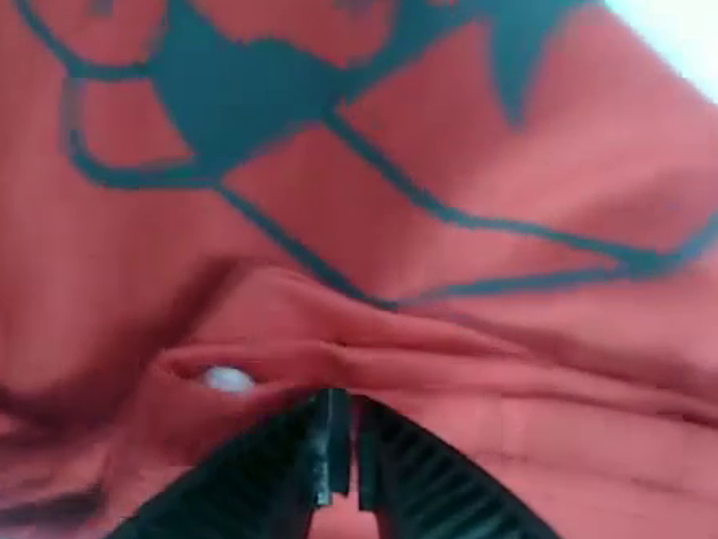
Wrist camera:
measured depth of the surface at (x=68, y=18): 0.119 metres
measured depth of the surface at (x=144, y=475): 0.132 metres
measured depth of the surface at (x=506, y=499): 0.097 metres
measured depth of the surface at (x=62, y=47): 0.121 metres
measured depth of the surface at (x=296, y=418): 0.118 metres
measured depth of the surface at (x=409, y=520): 0.094 metres
